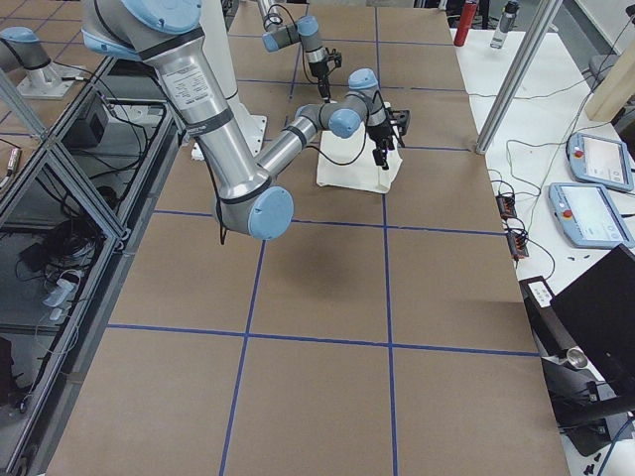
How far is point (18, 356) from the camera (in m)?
1.703
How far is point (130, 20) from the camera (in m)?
0.555
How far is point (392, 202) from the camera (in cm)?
130.2
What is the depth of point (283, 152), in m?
0.969
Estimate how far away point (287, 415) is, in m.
0.909
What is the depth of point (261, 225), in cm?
74.7
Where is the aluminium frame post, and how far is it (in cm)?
(544, 19), 101.9 cm
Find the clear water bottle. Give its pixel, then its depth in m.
(506, 21), 1.973 m
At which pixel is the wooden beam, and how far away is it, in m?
(616, 88), 1.583 m
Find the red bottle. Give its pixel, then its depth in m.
(466, 18), 1.975 m
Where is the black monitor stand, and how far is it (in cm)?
(584, 333), 93.1 cm
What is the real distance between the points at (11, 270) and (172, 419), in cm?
168.3
